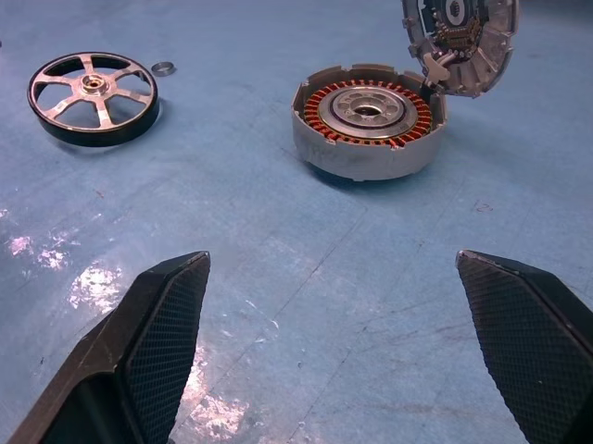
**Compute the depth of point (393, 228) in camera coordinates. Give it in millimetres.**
206 mm.

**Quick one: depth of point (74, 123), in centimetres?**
28.0 cm.

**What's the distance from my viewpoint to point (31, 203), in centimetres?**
23.3 cm.

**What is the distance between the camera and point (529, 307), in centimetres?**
7.2 cm.

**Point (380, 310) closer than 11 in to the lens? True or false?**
True.

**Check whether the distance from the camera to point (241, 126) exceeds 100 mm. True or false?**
True.

